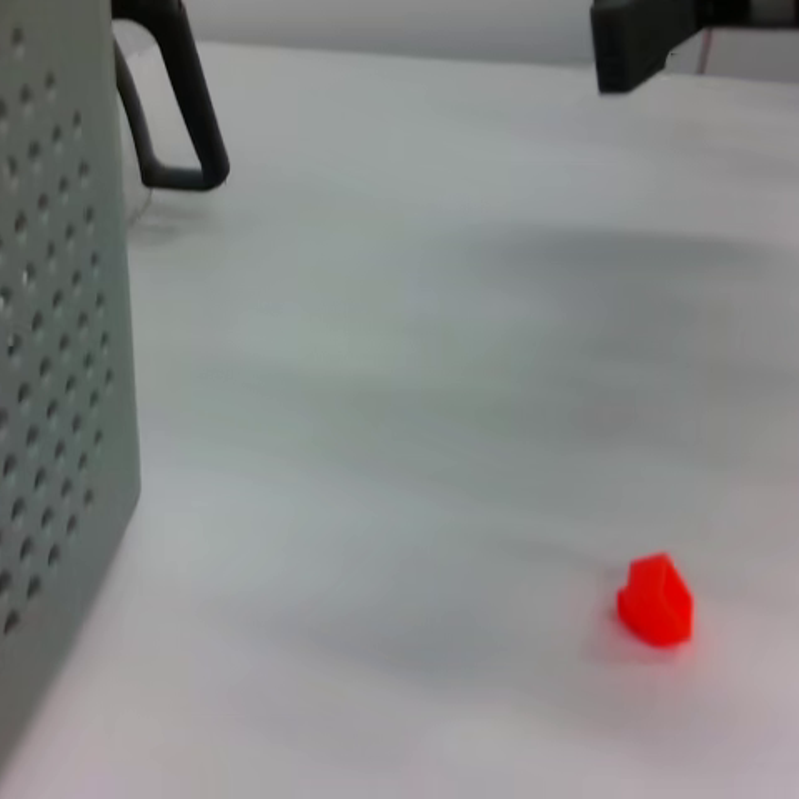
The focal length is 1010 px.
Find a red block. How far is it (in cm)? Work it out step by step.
Location: (656, 601)
Edge pixels: (654, 553), (654, 648)
Size in pixels = 648 - 553 = 95 px
Real size ≈ 2.3 cm
Distance from the camera = focal length × real size / size in pixels = 1010 × 2.3 / 95 = 24.5 cm
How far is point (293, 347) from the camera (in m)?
0.370
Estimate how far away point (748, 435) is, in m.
0.320
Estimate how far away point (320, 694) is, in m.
0.232
